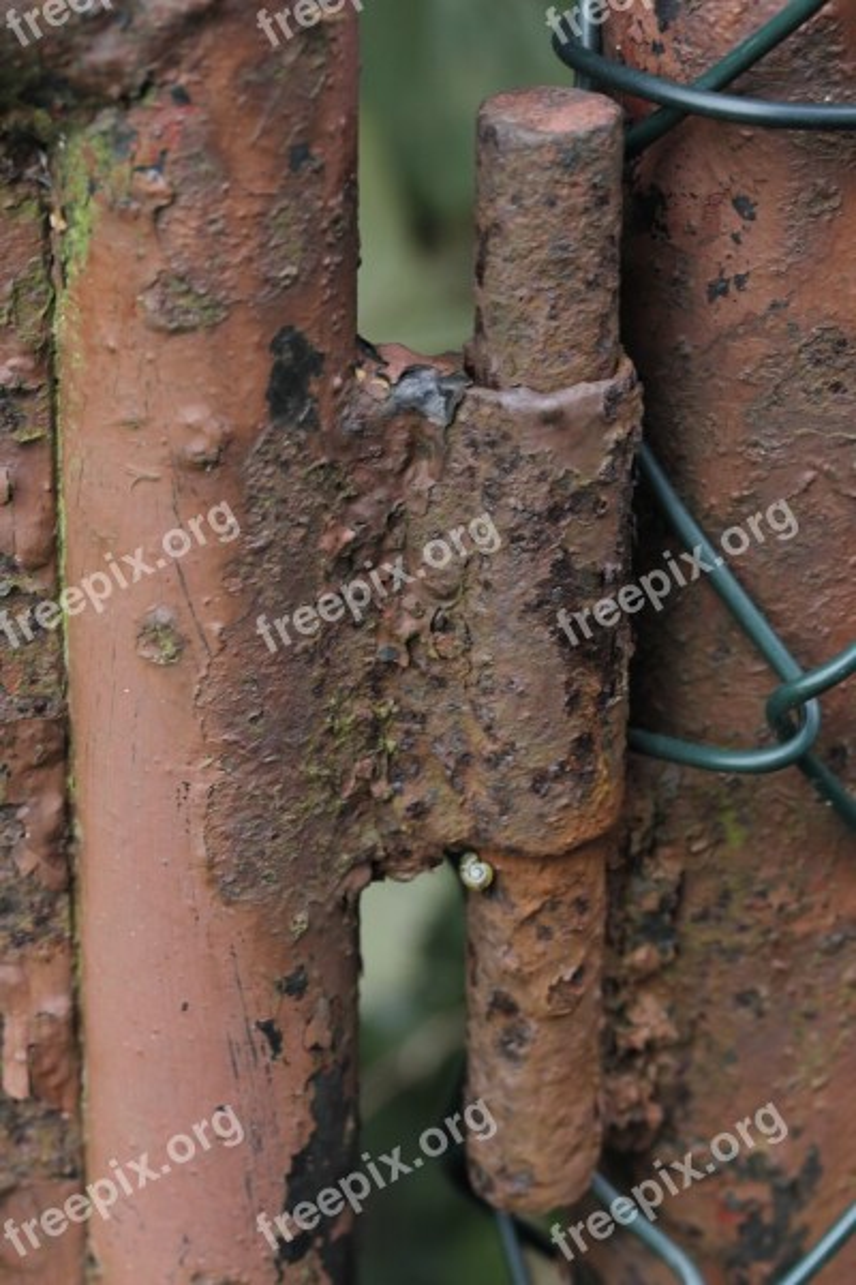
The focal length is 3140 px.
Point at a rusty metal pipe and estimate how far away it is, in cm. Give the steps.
Location: (563, 862)
Endpoints: (546, 1204), (555, 91)
Apparent span = √((555 − 546)² + (1204 − 91)²) = 1113 px
Real span ≈ 12.5 cm
Distance from the camera = focal length × real span / apparent span = 3140 × 12.5 / 1113 = 35.3 cm
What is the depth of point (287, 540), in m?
0.339
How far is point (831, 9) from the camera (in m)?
0.333
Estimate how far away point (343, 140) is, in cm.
32.9
